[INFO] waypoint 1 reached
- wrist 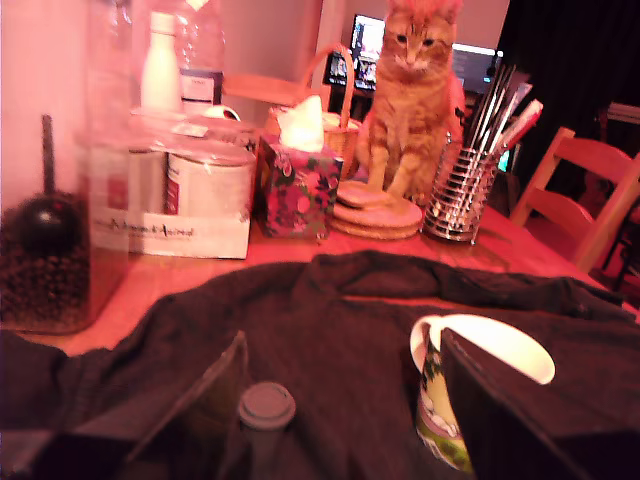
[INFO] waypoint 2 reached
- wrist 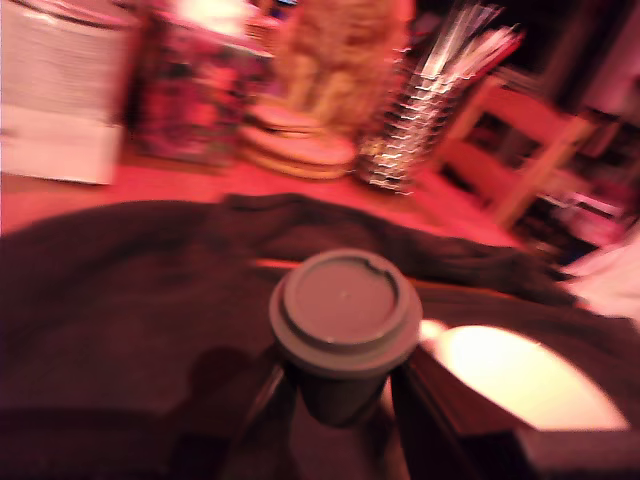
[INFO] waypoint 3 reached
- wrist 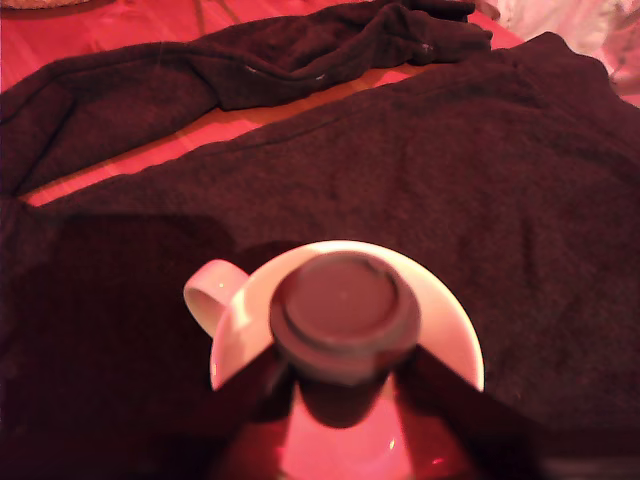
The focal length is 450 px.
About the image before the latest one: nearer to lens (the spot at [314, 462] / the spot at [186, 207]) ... The spot at [314, 462].
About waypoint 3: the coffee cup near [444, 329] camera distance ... 150 mm.
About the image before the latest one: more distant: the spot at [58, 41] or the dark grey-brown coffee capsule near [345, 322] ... The spot at [58, 41].
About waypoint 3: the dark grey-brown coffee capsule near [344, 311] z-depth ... 92 mm.
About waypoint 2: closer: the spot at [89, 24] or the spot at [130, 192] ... The spot at [89, 24].
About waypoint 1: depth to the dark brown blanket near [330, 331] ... 434 mm.
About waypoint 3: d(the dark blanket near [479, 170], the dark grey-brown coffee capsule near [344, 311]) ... 233 mm.
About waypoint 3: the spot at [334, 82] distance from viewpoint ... 327 mm.
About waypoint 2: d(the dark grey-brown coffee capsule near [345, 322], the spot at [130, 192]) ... 323 mm.
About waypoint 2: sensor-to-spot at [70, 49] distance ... 300 mm.
